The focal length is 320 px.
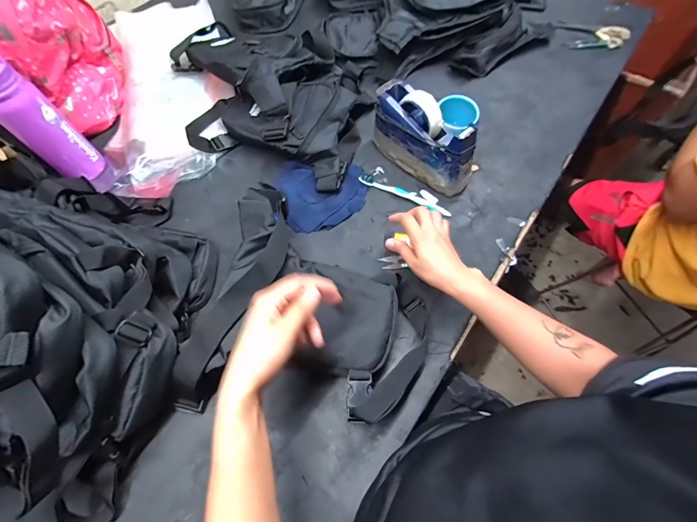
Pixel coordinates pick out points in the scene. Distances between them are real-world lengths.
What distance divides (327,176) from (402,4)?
0.449 m

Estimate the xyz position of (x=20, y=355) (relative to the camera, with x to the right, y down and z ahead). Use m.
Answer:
(-0.279, 0.080, 0.276)

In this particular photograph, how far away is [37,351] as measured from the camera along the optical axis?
0.303 metres

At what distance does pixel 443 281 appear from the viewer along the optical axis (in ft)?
1.402

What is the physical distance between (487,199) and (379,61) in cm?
43.1

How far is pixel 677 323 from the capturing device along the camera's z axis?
43.09 inches

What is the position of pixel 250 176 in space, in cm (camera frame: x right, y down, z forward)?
(-19.2, -16.5, 63.4)

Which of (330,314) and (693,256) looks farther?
(693,256)

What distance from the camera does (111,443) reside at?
375 millimetres

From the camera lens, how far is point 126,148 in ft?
2.166

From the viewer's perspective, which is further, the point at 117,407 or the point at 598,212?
the point at 598,212

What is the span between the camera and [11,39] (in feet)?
1.628

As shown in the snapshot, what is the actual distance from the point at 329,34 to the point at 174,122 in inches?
16.34

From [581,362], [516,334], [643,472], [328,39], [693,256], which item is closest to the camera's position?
[643,472]

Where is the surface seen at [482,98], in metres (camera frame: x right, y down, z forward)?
(0.294, -0.358, 0.710)

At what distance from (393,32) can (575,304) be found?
1232mm

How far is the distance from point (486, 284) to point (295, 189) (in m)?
0.367

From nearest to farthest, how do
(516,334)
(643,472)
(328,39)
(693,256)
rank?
1. (643,472)
2. (516,334)
3. (693,256)
4. (328,39)

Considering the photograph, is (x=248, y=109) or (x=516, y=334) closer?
(x=516, y=334)

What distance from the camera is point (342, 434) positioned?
16.63 inches

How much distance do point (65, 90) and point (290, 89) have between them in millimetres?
429

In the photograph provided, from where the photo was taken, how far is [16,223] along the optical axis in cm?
40.3

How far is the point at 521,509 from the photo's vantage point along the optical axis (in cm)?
20.0
